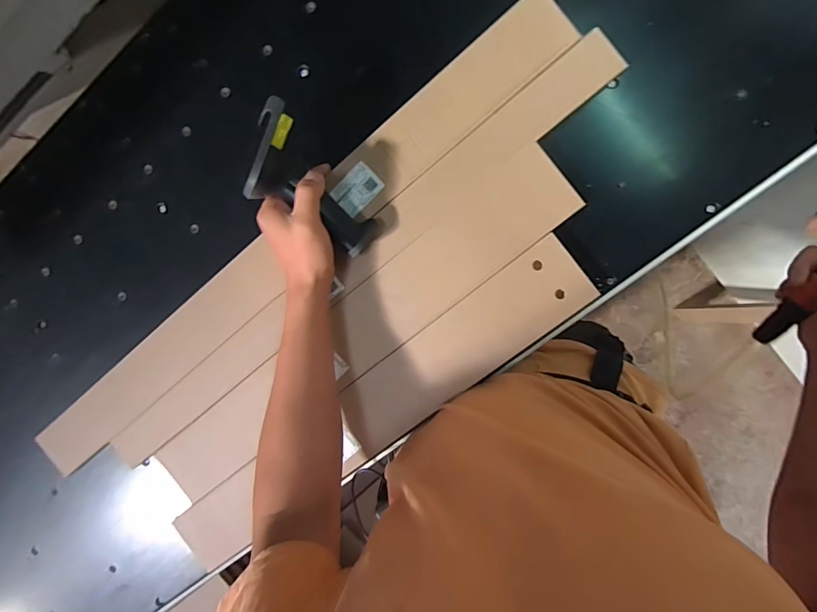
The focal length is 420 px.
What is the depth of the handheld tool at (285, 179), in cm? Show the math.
Edges: (260, 112), (364, 249)
Real size across the view: about 17.7 cm
Size in pixels = sqrt((364 - 260)^2 + (249 - 112)^2) = 172 px
Depth = focal length * real size / size in pixels = 420 * 17.7 / 172 = 43.2 cm
